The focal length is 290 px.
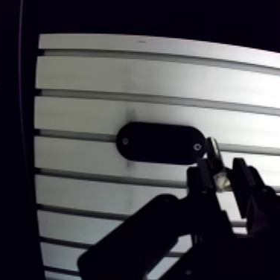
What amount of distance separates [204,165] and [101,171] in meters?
0.202

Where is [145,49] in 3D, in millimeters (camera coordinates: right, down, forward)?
(5, -104, 319)

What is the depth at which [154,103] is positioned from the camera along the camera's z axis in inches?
12.93

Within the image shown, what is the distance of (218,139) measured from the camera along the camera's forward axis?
32.9 cm

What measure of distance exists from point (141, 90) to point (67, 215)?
7.33 inches

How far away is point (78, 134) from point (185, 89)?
0.139m

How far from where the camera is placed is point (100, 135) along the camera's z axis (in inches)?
13.53

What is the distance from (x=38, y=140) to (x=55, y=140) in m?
0.024

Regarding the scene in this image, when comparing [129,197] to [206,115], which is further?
[129,197]

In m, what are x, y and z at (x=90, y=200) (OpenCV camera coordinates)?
(-0.063, 0.075, 0.352)

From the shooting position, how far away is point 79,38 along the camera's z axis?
322 millimetres

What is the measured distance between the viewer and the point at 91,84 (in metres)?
0.330

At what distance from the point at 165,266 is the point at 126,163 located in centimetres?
15.2

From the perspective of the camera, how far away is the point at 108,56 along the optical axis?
0.328 m

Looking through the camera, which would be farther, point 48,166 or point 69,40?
point 48,166

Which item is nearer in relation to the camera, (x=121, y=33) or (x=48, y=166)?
(x=121, y=33)

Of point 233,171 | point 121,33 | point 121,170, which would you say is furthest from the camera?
point 121,170

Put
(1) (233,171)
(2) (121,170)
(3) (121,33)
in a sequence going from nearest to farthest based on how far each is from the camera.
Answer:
(1) (233,171)
(3) (121,33)
(2) (121,170)

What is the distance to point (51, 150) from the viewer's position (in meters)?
0.346

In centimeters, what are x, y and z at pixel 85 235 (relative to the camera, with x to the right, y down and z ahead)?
(-7.3, 12.6, 36.0)

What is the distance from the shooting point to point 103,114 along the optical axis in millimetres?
334

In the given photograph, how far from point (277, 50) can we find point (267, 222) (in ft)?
0.904

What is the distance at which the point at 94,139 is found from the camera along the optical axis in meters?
0.344
